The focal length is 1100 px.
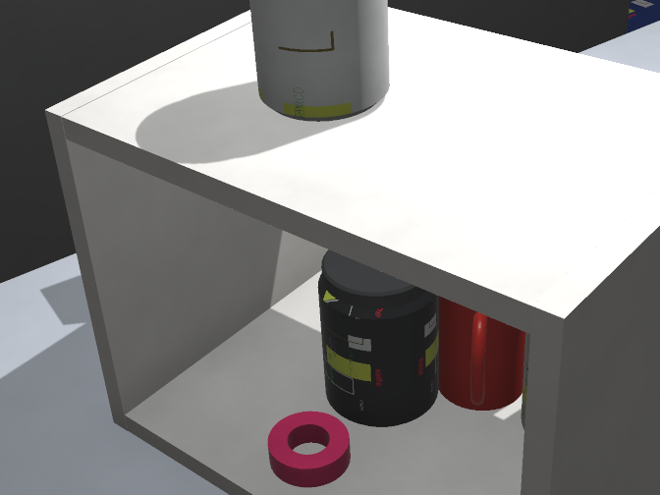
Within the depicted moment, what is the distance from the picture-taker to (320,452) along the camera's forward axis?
80.8 centimetres

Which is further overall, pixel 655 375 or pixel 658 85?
pixel 658 85

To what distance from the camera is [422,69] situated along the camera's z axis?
758mm

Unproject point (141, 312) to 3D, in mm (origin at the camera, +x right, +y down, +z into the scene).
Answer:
(-147, 51, 856)

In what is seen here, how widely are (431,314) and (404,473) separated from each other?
119mm

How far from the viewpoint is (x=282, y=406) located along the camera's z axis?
0.879 metres

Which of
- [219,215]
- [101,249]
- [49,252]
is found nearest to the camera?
[101,249]

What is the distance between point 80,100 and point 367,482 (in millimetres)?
342

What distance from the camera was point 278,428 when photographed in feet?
2.725

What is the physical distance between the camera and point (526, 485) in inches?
23.47

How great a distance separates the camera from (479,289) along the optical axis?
550 mm

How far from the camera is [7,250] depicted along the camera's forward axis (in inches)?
50.17

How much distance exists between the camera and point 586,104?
701mm

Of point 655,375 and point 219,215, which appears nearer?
point 655,375

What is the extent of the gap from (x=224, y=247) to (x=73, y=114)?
21.6cm

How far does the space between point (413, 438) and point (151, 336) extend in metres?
0.222

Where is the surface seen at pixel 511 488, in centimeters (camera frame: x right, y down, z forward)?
(13.0, 17.3, 79.5)
